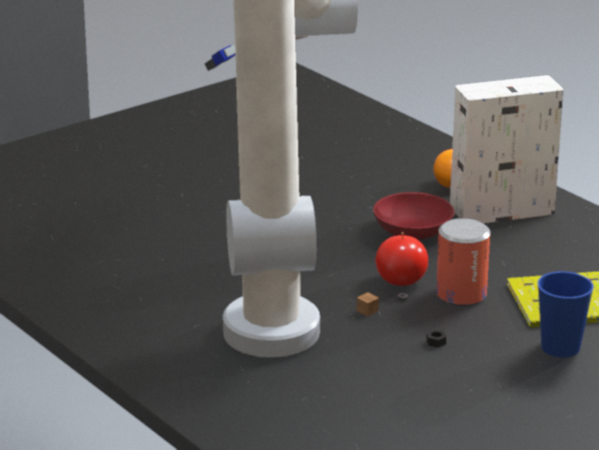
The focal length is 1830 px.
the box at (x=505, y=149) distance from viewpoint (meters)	2.9
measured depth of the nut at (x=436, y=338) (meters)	2.6
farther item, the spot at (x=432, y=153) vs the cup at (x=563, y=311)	spot at (x=432, y=153)
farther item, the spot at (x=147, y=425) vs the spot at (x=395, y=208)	spot at (x=395, y=208)
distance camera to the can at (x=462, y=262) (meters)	2.6
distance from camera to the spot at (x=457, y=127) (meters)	2.9
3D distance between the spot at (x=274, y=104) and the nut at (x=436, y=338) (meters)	0.4
